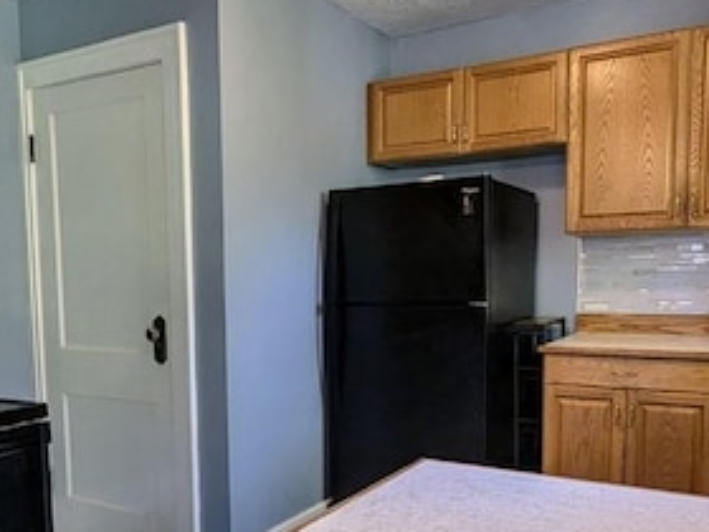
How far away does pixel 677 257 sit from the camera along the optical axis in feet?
9.15

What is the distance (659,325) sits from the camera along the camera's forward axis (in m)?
2.80

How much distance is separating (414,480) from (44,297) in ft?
7.88

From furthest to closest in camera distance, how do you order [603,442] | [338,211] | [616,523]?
[338,211] > [603,442] > [616,523]

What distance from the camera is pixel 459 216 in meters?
2.63

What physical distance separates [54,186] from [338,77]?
1321mm

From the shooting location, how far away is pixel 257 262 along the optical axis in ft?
8.53

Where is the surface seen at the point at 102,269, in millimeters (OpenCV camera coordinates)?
(-1032, 28, 2767)

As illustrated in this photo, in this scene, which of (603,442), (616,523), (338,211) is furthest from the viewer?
(338,211)

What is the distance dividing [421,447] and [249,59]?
1681 millimetres

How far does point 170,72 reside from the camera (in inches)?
99.2

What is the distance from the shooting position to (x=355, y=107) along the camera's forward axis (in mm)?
3217

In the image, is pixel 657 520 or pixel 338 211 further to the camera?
pixel 338 211

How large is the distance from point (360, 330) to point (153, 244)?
92cm

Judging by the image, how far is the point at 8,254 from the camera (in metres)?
2.87

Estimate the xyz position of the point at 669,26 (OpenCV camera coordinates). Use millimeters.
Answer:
(1331, -994, 2776)

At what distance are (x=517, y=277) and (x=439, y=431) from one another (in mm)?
775

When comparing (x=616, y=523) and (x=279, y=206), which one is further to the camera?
(x=279, y=206)

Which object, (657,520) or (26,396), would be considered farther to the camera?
(26,396)

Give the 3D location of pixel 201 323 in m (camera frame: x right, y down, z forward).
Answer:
(-0.57, 0.22, 2.49)

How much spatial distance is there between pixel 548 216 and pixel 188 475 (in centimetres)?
196

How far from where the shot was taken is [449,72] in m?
3.08

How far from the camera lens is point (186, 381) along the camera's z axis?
2.49m
